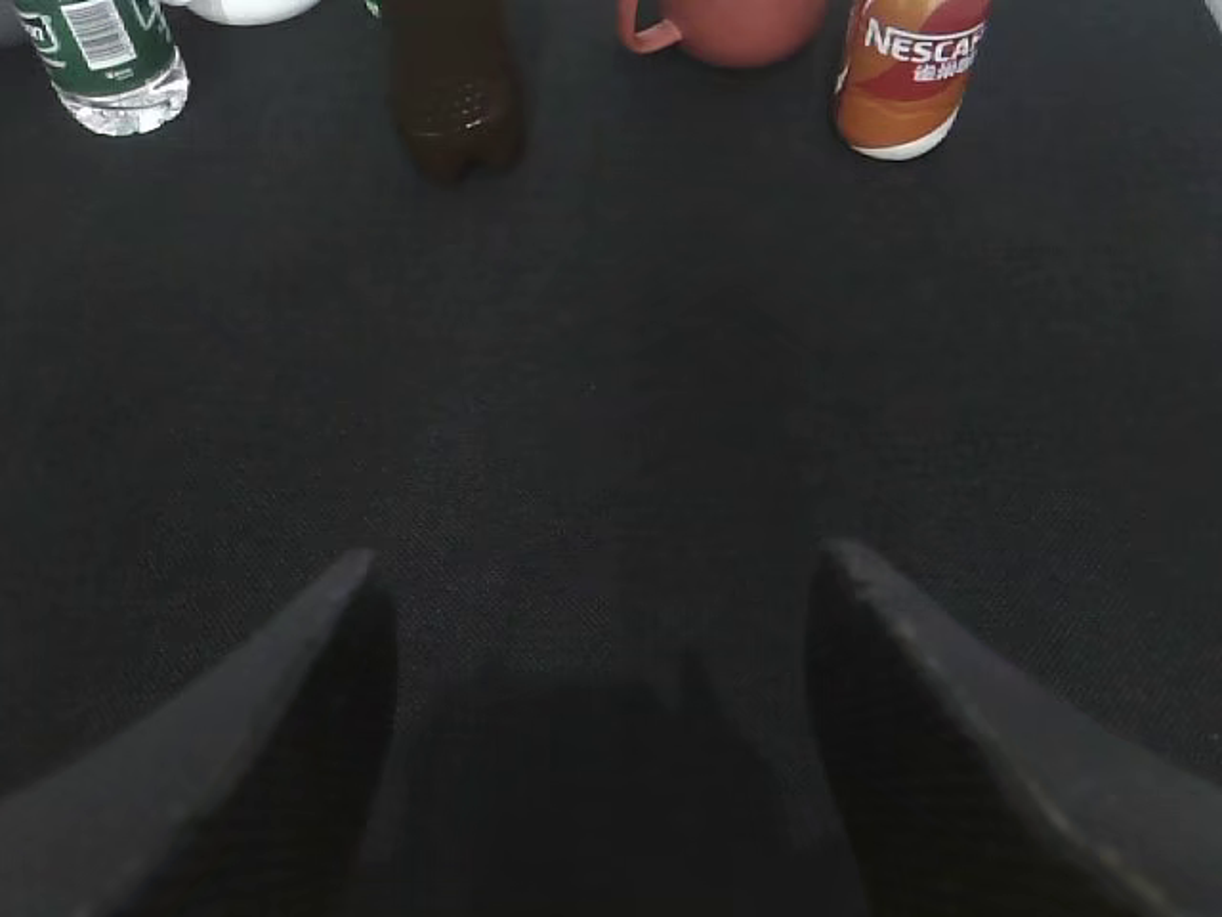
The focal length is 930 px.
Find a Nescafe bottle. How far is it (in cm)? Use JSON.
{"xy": [911, 73], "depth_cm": 36.9}
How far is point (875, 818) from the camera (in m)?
0.097
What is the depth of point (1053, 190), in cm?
38.0
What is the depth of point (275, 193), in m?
0.393
